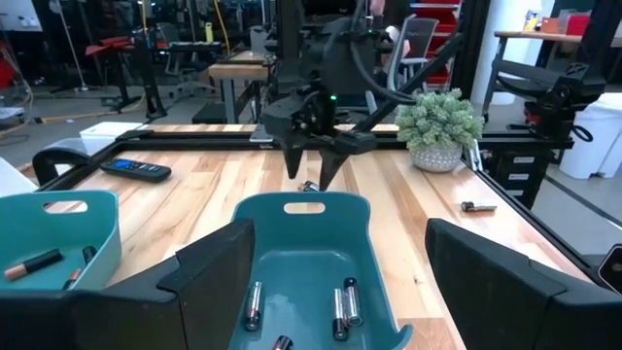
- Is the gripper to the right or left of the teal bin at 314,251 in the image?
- right
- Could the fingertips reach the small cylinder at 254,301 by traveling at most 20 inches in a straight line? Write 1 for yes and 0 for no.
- 1
